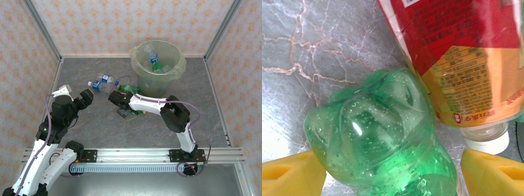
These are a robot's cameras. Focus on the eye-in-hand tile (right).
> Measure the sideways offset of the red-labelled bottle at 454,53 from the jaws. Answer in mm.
26 mm right, more or less.
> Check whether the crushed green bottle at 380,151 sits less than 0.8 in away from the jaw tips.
no
